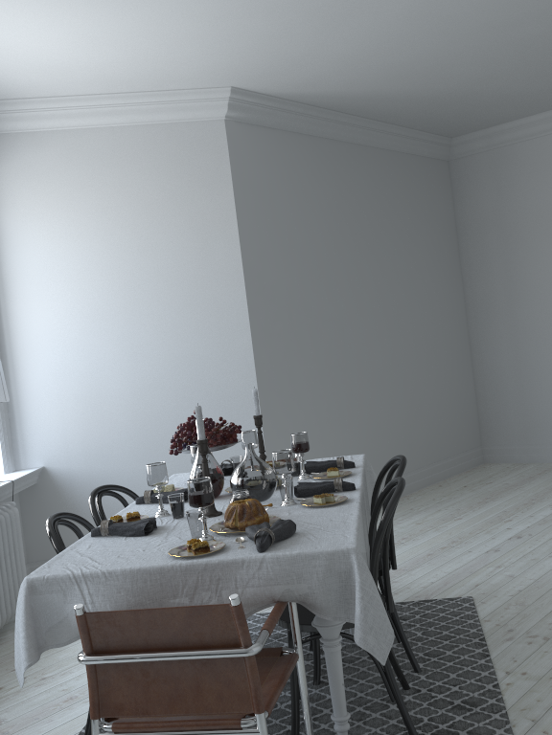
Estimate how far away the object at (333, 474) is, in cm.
388.7
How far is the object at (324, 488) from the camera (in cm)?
353.0
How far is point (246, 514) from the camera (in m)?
2.944
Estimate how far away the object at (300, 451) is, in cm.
393.5
